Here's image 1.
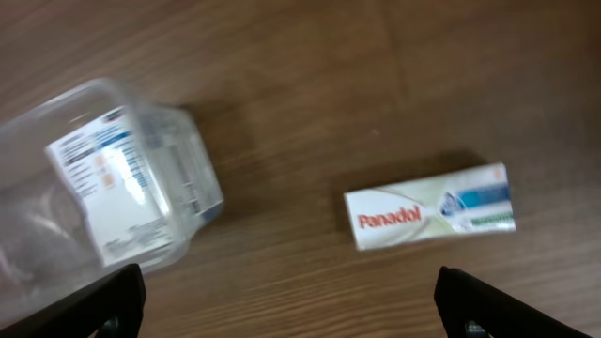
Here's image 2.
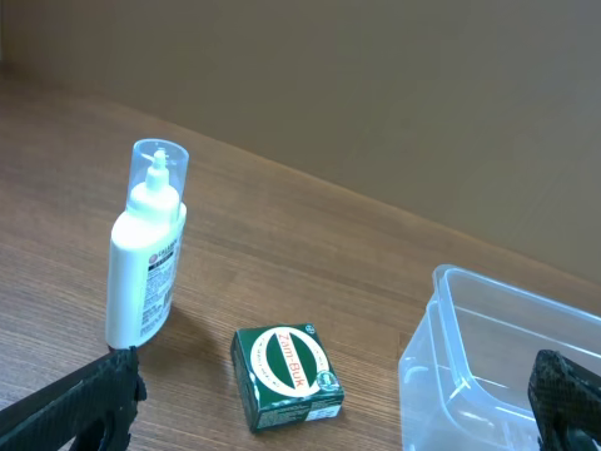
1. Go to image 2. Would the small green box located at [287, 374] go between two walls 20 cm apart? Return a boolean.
True
